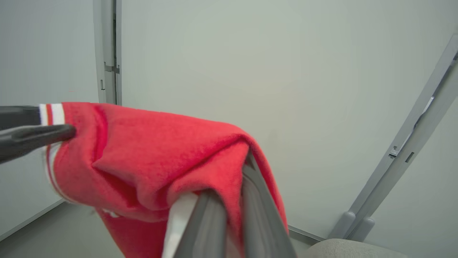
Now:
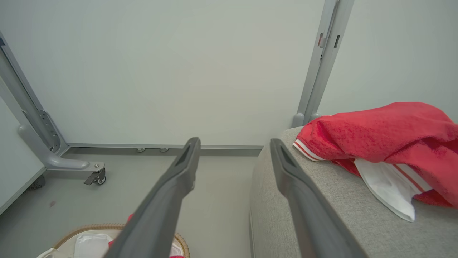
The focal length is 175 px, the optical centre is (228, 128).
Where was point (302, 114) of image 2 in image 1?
[353, 214]
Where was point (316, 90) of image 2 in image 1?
[375, 196]
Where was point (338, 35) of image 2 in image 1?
[412, 152]
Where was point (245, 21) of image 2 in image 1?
[321, 115]
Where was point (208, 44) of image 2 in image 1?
[280, 123]
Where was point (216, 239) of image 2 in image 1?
out of view
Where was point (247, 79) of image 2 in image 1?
[305, 162]
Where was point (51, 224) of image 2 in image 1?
[86, 231]
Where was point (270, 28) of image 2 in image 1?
[343, 126]
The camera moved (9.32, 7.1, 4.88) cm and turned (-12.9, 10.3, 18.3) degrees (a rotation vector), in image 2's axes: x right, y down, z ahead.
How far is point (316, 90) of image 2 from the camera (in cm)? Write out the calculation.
Same point in image 1: (375, 196)
Lens distortion: too large to triangulate
Depth ≈ 60.9 cm
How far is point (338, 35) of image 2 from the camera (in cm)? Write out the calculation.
Same point in image 1: (412, 152)
Lens distortion: too large to triangulate
Depth ≈ 51.4 cm
